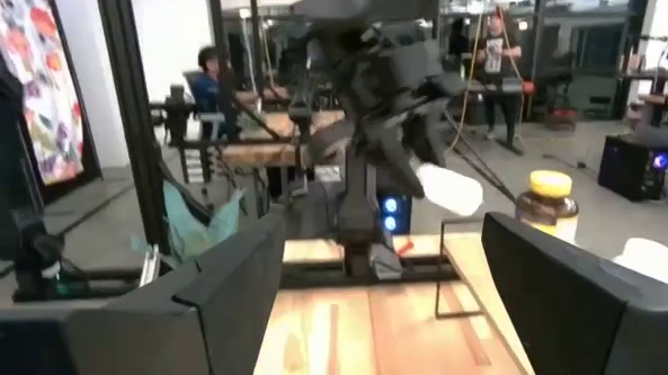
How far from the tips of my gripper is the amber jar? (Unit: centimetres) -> Roughly 41 centimeters
